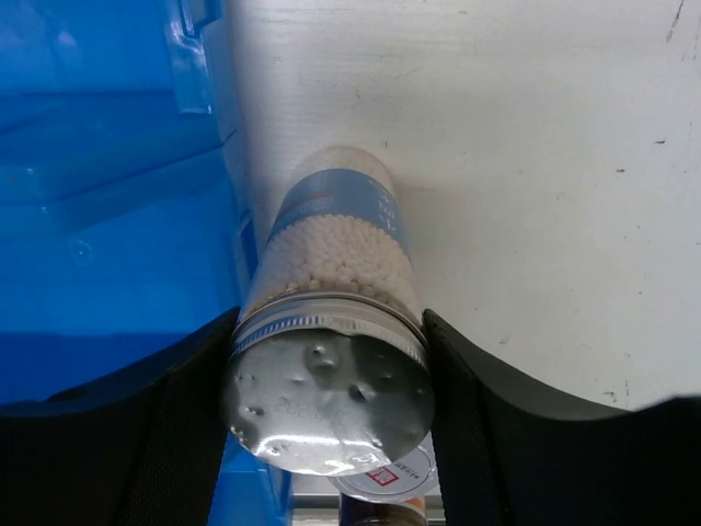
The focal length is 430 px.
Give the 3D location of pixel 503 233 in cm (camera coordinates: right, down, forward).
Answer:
(8.9, -2.1, 24.9)

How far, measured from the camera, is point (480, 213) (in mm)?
242

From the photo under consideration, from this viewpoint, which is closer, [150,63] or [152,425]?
[152,425]

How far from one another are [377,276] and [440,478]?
54 millimetres

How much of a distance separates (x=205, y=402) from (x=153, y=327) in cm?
20.8

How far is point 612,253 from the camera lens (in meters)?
0.254

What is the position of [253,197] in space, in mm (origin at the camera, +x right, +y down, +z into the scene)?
(-54, -40, 239)

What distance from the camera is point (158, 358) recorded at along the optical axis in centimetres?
9.7

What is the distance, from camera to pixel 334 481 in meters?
0.217

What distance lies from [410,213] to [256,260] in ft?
0.293

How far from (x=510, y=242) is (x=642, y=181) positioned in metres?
0.075

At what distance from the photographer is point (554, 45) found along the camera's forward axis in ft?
0.650

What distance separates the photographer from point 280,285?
11.9cm

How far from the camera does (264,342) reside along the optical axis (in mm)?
101

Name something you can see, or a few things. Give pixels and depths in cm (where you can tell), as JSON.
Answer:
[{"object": "worktop", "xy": [527, 164], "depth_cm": 22.7}, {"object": "shaker", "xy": [335, 253], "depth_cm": 12.8}, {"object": "bin", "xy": [111, 218]}]

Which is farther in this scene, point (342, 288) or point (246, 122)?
point (246, 122)

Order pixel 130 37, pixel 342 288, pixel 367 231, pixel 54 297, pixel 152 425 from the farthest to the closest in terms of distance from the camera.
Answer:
pixel 54 297 > pixel 130 37 > pixel 367 231 > pixel 342 288 > pixel 152 425

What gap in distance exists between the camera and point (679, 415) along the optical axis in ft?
0.111
